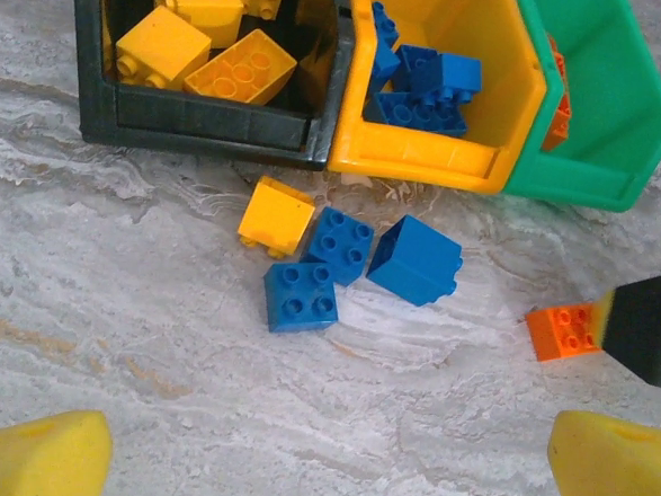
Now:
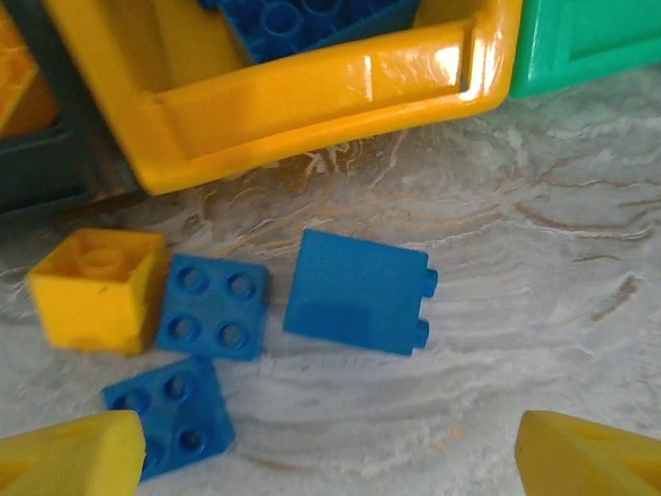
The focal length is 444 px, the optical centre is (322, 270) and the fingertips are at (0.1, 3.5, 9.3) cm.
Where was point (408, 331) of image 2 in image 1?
[448, 282]
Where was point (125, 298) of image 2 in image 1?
[308, 215]
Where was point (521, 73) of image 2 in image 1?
[511, 181]
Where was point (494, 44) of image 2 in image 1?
[504, 164]
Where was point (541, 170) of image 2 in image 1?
[500, 239]
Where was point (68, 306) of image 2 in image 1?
[270, 208]
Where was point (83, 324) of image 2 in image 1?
[270, 223]
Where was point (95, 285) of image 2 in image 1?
[296, 201]
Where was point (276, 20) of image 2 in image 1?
[400, 113]
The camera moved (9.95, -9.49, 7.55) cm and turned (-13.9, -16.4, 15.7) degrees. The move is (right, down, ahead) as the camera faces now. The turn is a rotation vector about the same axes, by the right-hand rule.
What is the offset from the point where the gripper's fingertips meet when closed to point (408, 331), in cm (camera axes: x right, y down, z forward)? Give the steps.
Match in image 1: (448, 282)
Lens distortion: small
Without the rotation = (448, 282) rotated by (13.9, 16.4, -15.7) degrees = (591, 106)
Shift in y = 106 − 331 = -225 px
Pixels from centre = 106 − 270 = -164 px
Depth = (focal length × move down − pixels from centre × move ahead) / shift = (444 × (-9.49) − (-164) × 7.55) / (-225) = (-4213.56 − (-1238.2)) / (-225) = -2975.36 / (-225) = 13.2 cm
Right of the camera = (x − centre x) × depth / focal length = (408 − 322) × 13.2 / 444 = 2.6 cm
Down from the camera = (y − centre y) × depth / focal length = (331 − 270) × 13.2 / 444 = 1.8 cm
Offset = (right, down, depth) − fingertips = (2.6, 1.8, 13.2) − (0.1, 3.5, 9.3) = (2.5, -1.7, 3.9) cm
Between the fingers? no
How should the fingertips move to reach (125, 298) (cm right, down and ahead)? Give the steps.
Match in image 1: (308, 215)
Lens distortion: small
Without the rotation = (308, 215) rotated by (13.9, 16.4, -15.7) degrees = (408, 85)
Shift in x = 408 − 125 = 283 px
Pixels from centre = 408 − 322 = 86 px
Depth = (focal length × move right − pixels from centre × move ahead) / shift = (444 × 9.95 − 86 × 7.55) / 283 = (4417.8 − 649.3) / 283 = 3768.5 / 283 = 13.3 cm
Right of the camera = (x − centre x) × depth / focal length = (125 − 322) × 13.3 / 444 = -5.9 cm
Down from the camera = (y − centre y) × depth / focal length = (298 − 270) × 13.3 / 444 = 0.8 cm
Offset = (right, down, depth) − fingertips = (-5.9, 0.8, 13.3) − (0.1, 3.5, 9.3) = (-6.0, -2.7, 4.0) cm
Between the fingers? no
